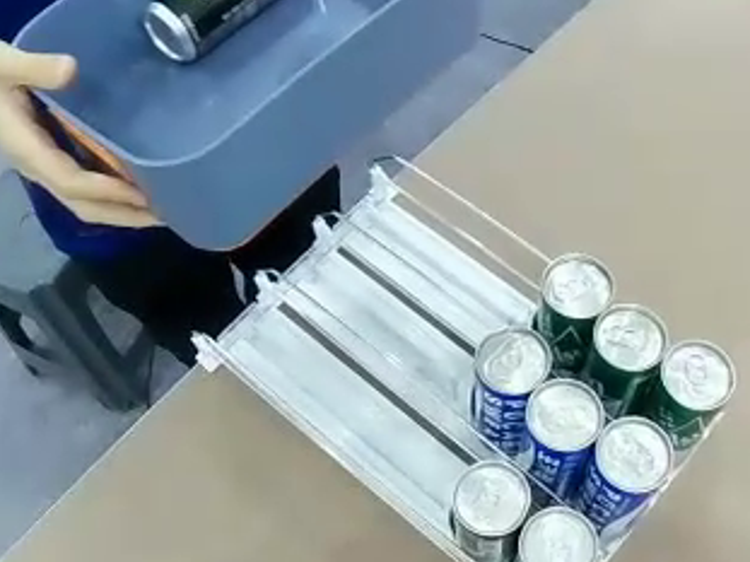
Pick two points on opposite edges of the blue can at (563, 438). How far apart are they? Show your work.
Real span ≈ 4.4 cm
Edge pixels: (527, 426), (591, 447)
Span in pixels = √((591 − 527)² + (447 − 426)²) = 67 px
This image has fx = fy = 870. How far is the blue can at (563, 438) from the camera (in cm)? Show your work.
Distance = focal length × real span / span in pixels = 870 × 4.4 / 67 = 57.1 cm
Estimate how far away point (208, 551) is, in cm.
70.2
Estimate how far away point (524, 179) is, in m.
0.80
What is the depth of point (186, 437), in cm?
74.0
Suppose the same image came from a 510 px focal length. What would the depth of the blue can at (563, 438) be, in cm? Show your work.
Distance = focal length × real span / span in pixels = 510 × 4.4 / 67 = 33.5 cm
